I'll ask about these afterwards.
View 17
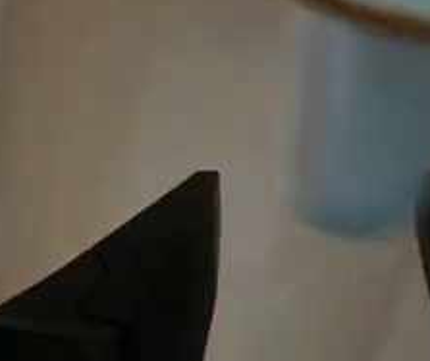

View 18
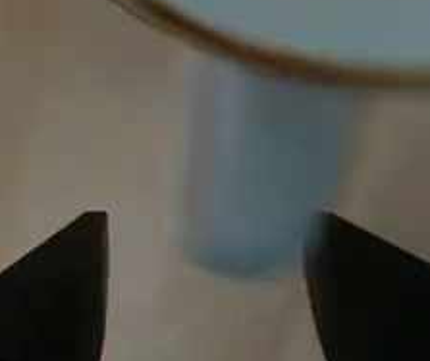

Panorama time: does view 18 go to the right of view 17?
Yes.
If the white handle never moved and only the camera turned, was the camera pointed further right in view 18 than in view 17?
Yes.
